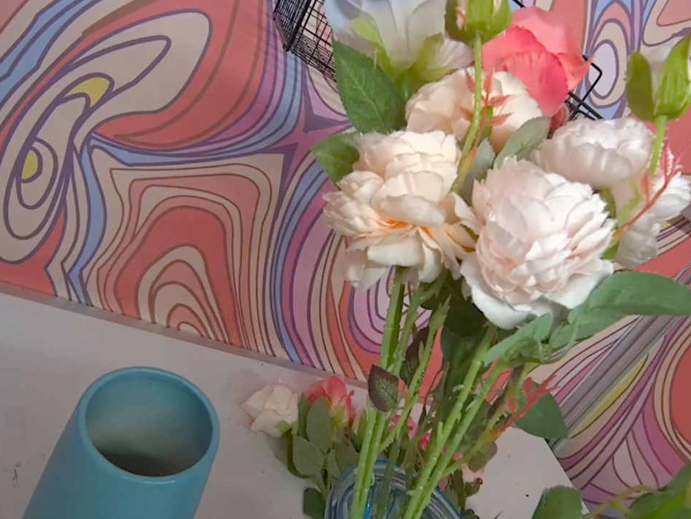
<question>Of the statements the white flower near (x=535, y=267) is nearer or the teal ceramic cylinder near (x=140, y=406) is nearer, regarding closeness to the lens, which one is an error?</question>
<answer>the teal ceramic cylinder is nearer</answer>
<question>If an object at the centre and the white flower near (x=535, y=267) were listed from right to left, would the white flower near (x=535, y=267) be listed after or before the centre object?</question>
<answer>before</answer>
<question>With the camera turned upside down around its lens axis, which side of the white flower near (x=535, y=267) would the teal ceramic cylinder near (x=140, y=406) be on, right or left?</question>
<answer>right</answer>
